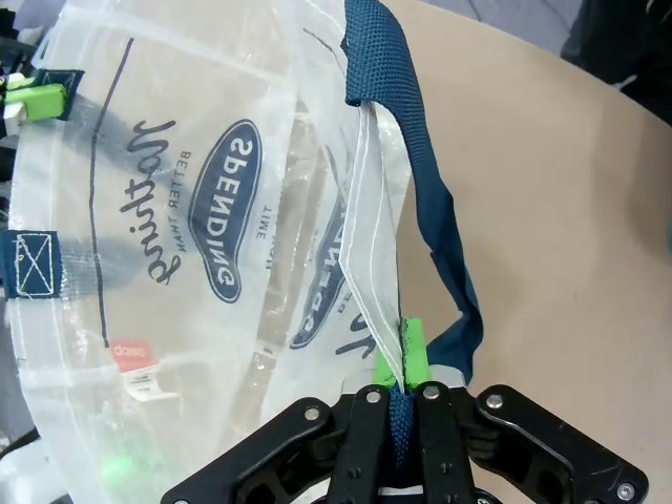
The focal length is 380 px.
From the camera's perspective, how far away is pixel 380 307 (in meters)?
0.123

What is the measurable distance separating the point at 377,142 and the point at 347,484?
0.098 metres

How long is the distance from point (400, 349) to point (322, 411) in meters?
0.037

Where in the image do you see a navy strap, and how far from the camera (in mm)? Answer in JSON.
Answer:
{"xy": [401, 428], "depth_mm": 98}

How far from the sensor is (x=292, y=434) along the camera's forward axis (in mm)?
88

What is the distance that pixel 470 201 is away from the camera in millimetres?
345

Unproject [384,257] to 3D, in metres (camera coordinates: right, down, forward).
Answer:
(0.016, -0.001, 0.125)

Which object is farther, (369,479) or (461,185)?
(461,185)

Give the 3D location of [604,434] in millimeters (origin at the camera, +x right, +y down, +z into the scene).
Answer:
(313, 204, 333)

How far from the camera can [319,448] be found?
3.58 inches

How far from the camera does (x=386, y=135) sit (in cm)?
12.5

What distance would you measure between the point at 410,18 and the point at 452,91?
0.094 metres

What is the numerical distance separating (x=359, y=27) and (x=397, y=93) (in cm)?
2.5

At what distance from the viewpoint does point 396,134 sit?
0.414 ft

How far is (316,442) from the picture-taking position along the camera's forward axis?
0.294 feet

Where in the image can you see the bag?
(190, 210)

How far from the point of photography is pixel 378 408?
0.096 m

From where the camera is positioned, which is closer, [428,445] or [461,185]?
[428,445]

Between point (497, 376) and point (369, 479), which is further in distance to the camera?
point (497, 376)
